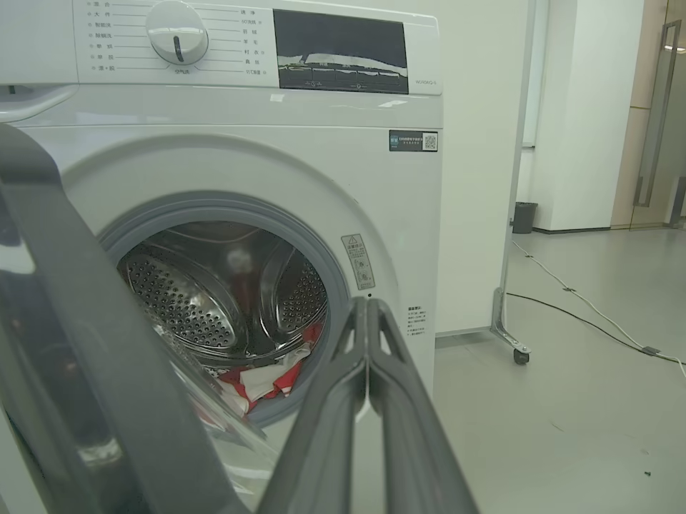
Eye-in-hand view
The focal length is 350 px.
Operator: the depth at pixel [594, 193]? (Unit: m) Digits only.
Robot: 3.18
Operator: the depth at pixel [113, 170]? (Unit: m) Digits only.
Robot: 0.39
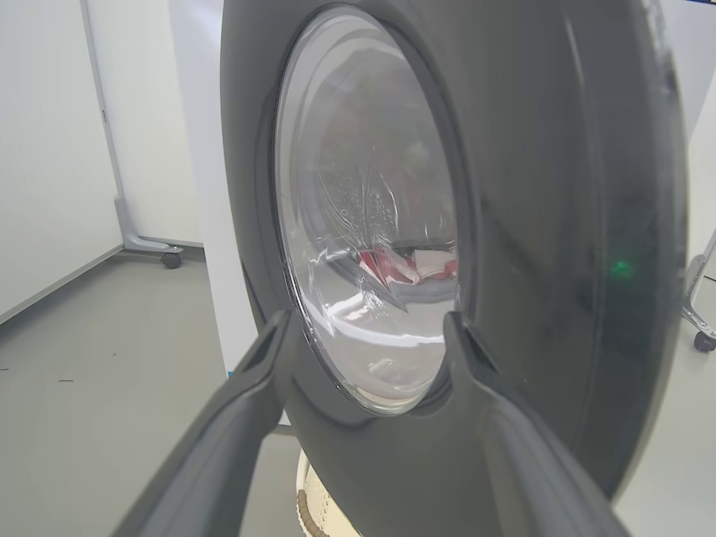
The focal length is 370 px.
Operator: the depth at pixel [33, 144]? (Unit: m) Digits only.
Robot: 0.92
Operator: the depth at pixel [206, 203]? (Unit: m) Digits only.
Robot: 0.50
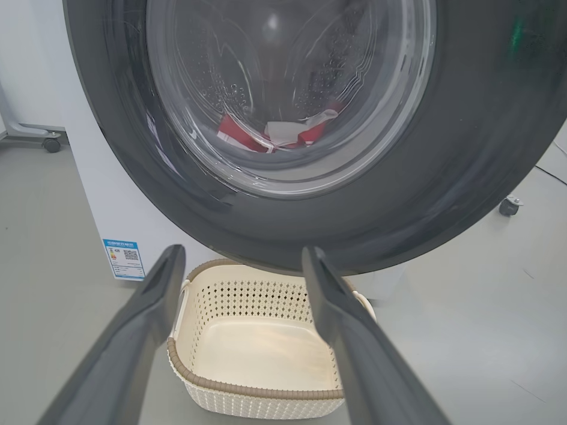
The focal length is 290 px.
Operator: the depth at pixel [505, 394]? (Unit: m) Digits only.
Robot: 0.55
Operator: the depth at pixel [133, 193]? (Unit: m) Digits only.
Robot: 0.46
